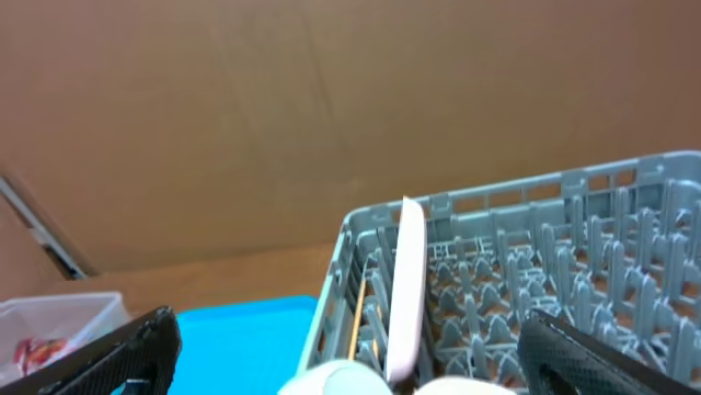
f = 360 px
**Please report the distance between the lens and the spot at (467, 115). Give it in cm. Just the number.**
54.4

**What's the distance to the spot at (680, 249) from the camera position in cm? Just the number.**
38.5

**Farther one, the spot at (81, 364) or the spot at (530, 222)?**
spot at (530, 222)

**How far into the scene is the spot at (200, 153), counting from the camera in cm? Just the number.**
67.2

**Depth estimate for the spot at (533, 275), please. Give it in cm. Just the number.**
45.4

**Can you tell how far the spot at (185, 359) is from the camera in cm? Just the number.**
53.6

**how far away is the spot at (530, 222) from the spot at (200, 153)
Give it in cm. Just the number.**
57.7

